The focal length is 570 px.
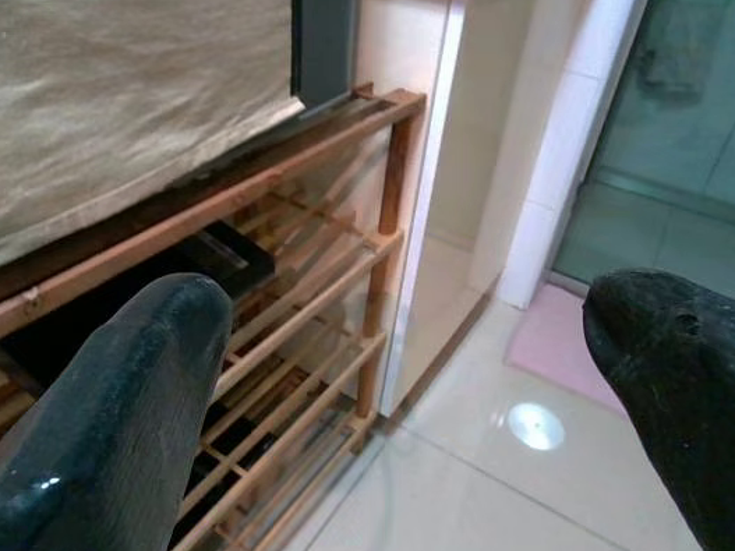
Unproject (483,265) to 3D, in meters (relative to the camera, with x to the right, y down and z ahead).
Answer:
(0.210, -0.019, 1.010)

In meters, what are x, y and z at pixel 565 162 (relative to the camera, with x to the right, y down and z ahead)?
(0.360, -0.206, 1.004)

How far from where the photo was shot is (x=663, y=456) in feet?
0.28

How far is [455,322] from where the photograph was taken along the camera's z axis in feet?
3.31

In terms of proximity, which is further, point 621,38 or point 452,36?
point 621,38

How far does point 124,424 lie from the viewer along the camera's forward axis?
0.06 metres

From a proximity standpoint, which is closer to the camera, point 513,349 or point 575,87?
point 575,87

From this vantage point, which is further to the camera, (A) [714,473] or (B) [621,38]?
(B) [621,38]

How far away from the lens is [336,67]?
1.589ft

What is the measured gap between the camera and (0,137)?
9.99 inches

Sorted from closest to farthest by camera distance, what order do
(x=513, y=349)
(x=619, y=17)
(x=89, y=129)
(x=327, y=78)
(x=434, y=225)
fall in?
1. (x=89, y=129)
2. (x=327, y=78)
3. (x=434, y=225)
4. (x=619, y=17)
5. (x=513, y=349)

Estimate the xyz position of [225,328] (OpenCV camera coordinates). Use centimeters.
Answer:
(-2.6, 1.0, 10.1)

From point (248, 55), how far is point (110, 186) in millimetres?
134

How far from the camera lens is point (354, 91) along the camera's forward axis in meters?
0.59

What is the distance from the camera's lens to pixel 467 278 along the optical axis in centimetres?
96.1

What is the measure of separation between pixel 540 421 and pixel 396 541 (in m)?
0.33

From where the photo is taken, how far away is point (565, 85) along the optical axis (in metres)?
0.94

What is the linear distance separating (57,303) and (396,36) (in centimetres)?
44.1

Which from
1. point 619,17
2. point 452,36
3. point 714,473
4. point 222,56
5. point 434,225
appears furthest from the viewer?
point 619,17

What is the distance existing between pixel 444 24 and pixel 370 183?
0.678 feet

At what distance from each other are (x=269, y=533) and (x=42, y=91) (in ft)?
2.29

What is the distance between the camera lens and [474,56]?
0.61 m

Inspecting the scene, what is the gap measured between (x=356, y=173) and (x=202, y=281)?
60.9 cm
